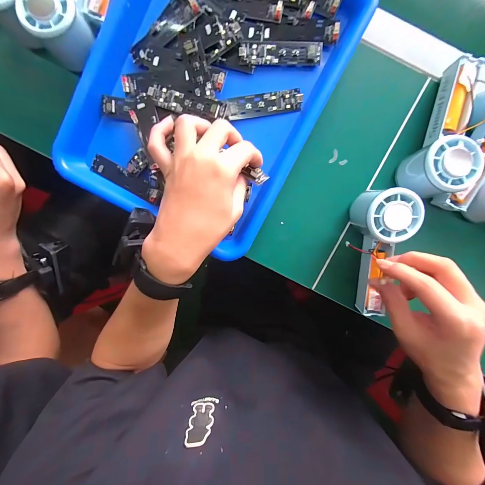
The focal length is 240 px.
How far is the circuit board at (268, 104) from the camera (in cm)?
27.7
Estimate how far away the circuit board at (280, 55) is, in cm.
27.0
